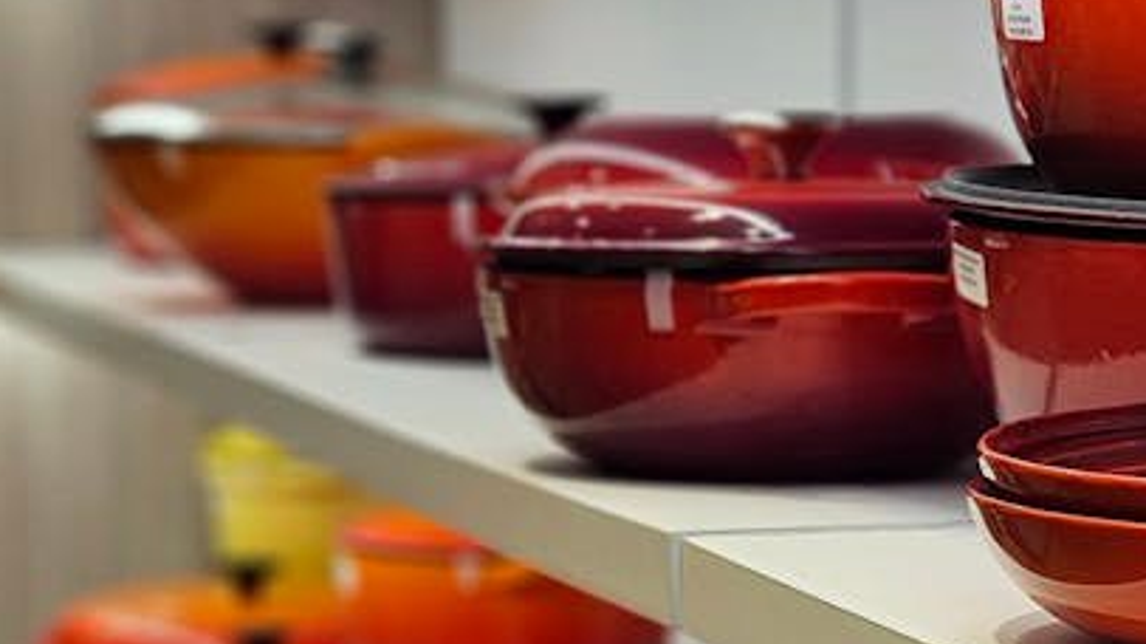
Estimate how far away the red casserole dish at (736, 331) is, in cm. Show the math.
Edge pixels: (488, 331), (968, 331)
True size ~ 18.9 cm
Apparent size = 968 - 488 = 480 px
Focal length ~ 3690 px
Depth = focal length * true size / apparent size = 3690 * 18.9 / 480 = 145.3 cm
